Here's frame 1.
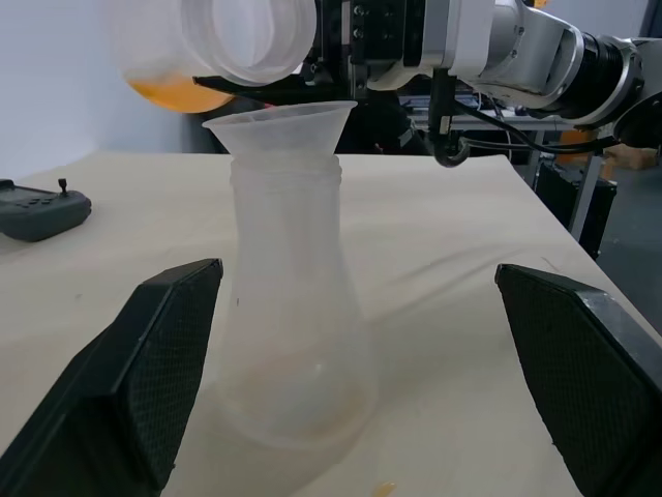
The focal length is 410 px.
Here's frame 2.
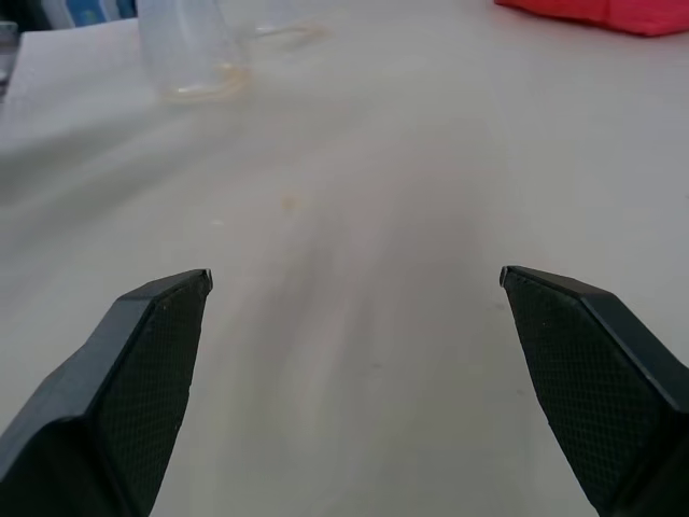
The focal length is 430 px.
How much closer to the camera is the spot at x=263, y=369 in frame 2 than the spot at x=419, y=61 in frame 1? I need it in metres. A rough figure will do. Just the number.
0.05

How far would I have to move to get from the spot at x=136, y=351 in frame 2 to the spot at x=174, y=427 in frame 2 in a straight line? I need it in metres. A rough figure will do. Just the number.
0.02

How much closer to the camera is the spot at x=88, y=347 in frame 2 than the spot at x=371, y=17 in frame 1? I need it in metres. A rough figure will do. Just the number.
0.14

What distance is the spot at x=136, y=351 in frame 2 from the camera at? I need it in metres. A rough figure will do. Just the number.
0.06

